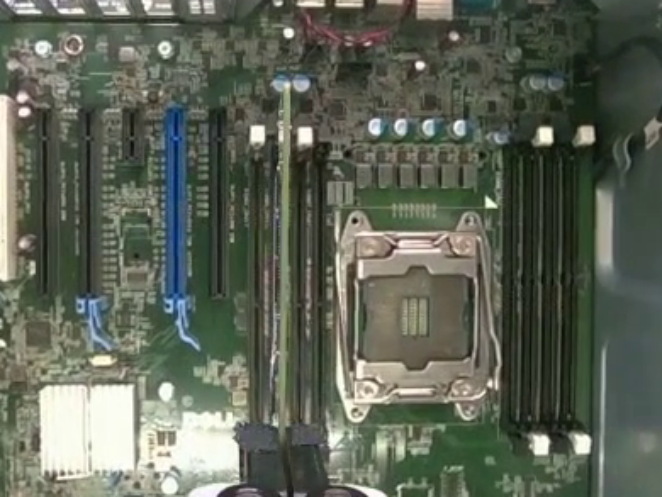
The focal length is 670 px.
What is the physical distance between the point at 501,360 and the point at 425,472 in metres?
0.068

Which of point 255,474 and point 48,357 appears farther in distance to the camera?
point 48,357

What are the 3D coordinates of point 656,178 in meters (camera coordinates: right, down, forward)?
(0.142, -0.031, 0.312)

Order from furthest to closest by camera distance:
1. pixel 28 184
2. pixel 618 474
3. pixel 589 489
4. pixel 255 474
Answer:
pixel 589 489 → pixel 618 474 → pixel 28 184 → pixel 255 474

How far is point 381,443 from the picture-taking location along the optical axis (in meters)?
0.339

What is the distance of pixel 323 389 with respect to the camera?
33.3cm

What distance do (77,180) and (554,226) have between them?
9.29 inches

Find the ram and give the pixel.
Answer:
(287, 282)

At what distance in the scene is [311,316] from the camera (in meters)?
0.330

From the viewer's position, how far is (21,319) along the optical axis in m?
0.310

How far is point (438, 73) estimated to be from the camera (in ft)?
1.107

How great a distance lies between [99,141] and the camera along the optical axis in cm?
31.2

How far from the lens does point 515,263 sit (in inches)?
13.57

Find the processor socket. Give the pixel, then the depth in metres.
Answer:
(415, 314), 0.337 metres

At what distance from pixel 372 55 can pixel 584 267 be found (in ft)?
0.493

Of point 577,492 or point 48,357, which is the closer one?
point 48,357

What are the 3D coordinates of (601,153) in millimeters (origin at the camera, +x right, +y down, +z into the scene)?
(133, -47, 347)

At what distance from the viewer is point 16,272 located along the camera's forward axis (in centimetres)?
30.8

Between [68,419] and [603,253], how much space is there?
275 mm
